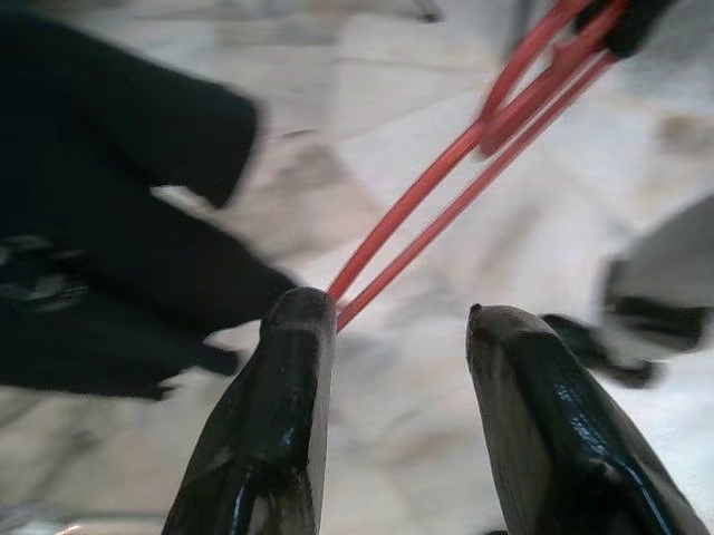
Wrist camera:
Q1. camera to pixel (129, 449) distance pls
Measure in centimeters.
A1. 83.5

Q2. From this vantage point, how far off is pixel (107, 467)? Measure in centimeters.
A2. 83.2

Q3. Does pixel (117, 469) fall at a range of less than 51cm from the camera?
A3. Nope.

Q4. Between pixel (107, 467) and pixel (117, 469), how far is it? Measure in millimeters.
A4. 22

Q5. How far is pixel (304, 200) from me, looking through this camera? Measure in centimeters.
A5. 92.1

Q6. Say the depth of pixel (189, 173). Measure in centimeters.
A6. 30.0

